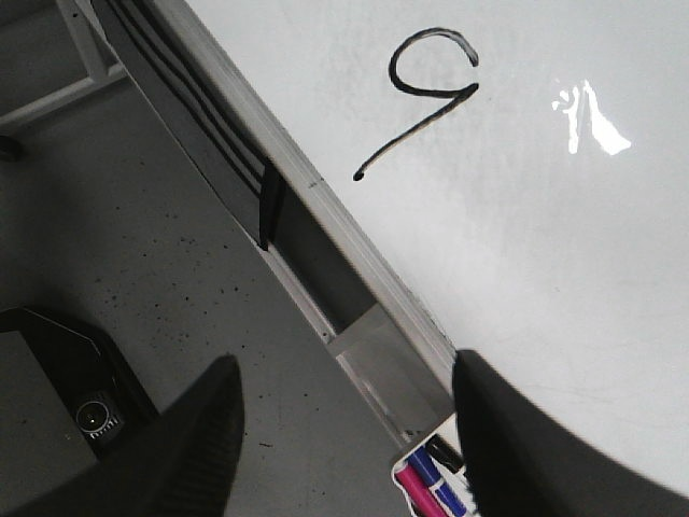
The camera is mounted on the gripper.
does the camera sit more than 13cm from the spot at pixel <580, 420>
Return a boolean.
True

does the camera sit more than 5cm from the spot at pixel <473, 490>
Return a boolean.
True

does the camera sit more than 60cm from the spot at pixel <564, 194>
Return a boolean.
False

does the camera sit more than 12cm from the spot at pixel <380, 100>
Return a boolean.
True

does the camera sit more than 20cm from the spot at pixel <125, 458>
Return a boolean.
False

does the camera sit more than 70cm from the spot at pixel <349, 499>
Return a boolean.
True

In this picture, how far from the camera is the spot at pixel <293, 432>, in cm?
About 106.5cm

